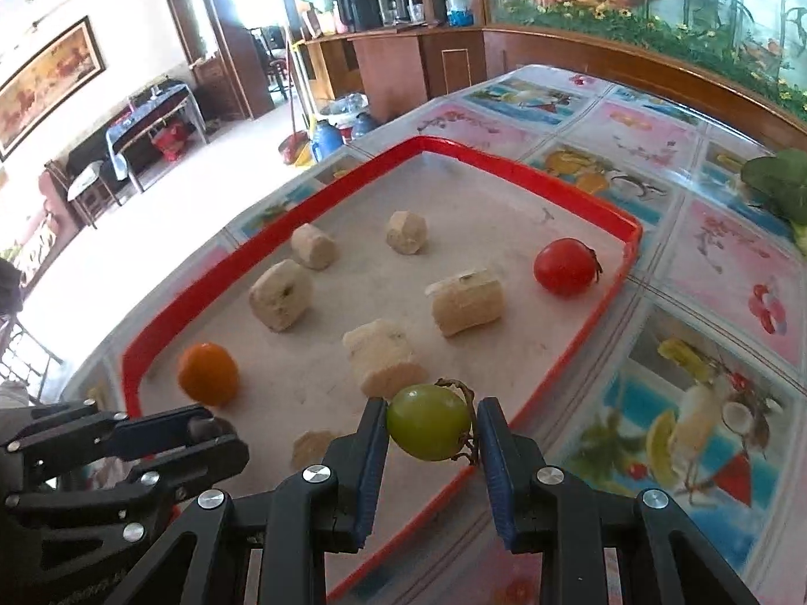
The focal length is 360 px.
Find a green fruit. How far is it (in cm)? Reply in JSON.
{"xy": [428, 420], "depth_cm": 10.5}
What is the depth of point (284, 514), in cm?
6.2
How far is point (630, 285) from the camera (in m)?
0.193
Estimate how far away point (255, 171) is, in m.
2.061
